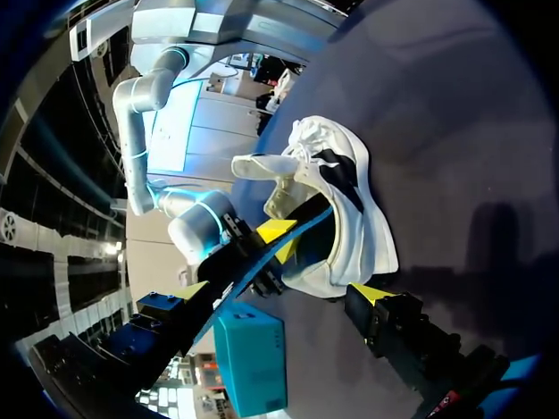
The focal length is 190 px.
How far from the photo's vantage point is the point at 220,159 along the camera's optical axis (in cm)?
229.4

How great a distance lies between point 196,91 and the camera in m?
1.623

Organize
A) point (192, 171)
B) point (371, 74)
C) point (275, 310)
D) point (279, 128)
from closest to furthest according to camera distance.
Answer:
1. point (371, 74)
2. point (275, 310)
3. point (279, 128)
4. point (192, 171)

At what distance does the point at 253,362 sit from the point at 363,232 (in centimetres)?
39.5

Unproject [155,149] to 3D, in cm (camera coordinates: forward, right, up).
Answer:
(164.7, -133.1, 65.4)

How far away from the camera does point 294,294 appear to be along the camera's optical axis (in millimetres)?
376

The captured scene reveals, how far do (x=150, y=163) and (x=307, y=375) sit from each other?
2199 mm

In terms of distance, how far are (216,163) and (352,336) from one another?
2.374 m

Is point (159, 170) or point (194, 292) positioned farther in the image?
point (159, 170)

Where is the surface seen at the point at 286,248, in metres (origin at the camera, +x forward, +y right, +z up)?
(0.202, 0.007, -0.043)

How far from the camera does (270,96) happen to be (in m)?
2.475

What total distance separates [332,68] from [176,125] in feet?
6.274

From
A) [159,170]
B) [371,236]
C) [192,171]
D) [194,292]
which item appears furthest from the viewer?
[192,171]

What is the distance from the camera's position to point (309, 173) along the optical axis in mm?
195

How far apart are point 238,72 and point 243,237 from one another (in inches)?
132.20

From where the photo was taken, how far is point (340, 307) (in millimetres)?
249

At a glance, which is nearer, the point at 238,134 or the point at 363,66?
the point at 363,66

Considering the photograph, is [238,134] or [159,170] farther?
[238,134]

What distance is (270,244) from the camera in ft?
0.630

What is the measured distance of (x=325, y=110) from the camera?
0.333m

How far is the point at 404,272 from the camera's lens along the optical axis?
0.554ft

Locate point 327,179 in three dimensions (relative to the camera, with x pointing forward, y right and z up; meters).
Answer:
(0.198, 0.052, 0.033)

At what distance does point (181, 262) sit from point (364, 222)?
91.87 inches
